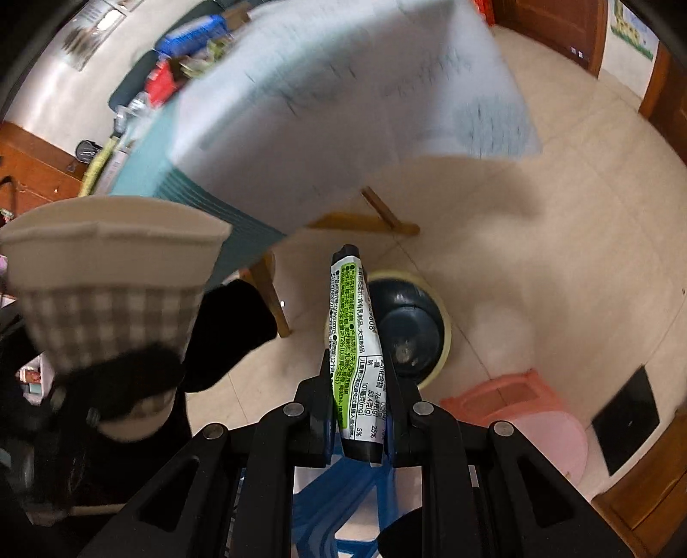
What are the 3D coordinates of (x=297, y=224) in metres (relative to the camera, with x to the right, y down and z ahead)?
(-0.062, -0.073, 0.277)

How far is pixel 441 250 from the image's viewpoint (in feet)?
2.611

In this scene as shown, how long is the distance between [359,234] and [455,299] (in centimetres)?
39.3

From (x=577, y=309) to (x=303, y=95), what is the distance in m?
0.879

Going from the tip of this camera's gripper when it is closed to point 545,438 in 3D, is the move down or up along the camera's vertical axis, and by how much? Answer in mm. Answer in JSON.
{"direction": "down", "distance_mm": 238}

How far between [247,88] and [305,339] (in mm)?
847

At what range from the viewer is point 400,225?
0.734 metres

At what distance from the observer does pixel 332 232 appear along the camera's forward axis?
956 mm

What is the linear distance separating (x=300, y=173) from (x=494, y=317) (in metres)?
0.696

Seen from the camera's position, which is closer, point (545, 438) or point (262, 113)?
point (262, 113)

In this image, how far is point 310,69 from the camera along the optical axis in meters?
0.135

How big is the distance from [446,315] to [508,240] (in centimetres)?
42.0

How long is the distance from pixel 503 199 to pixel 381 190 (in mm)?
439

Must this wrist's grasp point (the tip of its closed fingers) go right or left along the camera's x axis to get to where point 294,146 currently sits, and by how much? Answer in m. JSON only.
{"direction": "left", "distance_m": 0.050}

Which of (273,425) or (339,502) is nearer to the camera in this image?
(273,425)

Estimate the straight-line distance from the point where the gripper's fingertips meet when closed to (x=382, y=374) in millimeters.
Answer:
39

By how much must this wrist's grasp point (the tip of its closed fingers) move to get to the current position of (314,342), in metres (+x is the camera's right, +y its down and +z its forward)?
(-0.140, 0.142, 0.774)

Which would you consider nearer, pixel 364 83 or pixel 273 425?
pixel 273 425

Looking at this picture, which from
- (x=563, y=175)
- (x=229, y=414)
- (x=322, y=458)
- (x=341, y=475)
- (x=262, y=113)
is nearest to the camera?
(x=322, y=458)

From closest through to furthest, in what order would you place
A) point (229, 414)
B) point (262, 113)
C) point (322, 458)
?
point (322, 458) < point (262, 113) < point (229, 414)

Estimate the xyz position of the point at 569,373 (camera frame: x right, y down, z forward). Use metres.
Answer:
(0.657, 0.250, 0.573)

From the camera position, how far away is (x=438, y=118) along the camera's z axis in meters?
0.225

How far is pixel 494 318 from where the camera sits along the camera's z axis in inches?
27.56

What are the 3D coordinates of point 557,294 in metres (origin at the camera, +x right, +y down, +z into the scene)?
(0.625, 0.010, 0.634)

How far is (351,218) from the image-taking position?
0.591m

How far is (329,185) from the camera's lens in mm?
252

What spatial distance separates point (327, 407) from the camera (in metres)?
0.079
